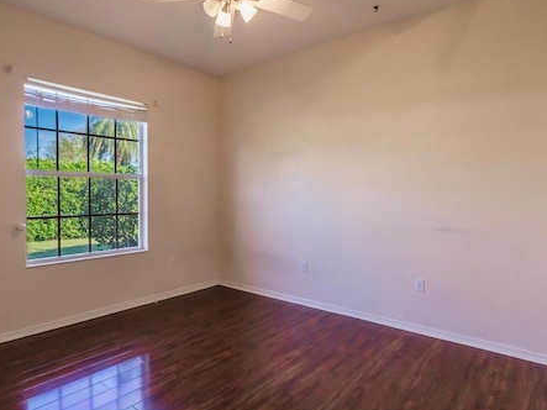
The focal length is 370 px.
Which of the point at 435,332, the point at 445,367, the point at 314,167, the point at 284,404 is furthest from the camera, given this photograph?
the point at 314,167

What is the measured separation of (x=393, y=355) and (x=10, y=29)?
13.1 ft

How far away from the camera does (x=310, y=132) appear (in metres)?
4.04

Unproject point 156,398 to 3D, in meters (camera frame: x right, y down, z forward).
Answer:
(-0.72, 1.17, 2.23)

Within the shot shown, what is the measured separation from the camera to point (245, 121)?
4.59m

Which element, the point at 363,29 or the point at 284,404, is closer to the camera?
the point at 284,404

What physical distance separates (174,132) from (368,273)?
8.60 feet

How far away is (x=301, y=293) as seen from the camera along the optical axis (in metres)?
4.17

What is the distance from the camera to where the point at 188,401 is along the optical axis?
7.23 feet

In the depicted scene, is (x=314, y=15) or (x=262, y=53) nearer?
(x=314, y=15)

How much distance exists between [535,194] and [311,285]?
2.14 meters

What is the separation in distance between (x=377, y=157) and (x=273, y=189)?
1.26m

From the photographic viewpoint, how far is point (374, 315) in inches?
145

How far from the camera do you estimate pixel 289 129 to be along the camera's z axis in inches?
165

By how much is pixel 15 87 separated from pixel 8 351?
2111 mm

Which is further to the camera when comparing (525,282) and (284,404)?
(525,282)

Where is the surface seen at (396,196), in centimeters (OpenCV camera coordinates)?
(112, -8, 352)

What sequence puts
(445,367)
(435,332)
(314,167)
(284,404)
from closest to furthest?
(284,404)
(445,367)
(435,332)
(314,167)

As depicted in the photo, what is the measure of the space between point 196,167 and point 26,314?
2.38 metres

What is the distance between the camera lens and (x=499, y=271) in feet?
10.1

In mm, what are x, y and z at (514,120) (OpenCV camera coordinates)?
(1803, -642, 2963)

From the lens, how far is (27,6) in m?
2.89

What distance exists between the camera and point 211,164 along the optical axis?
4.78 meters
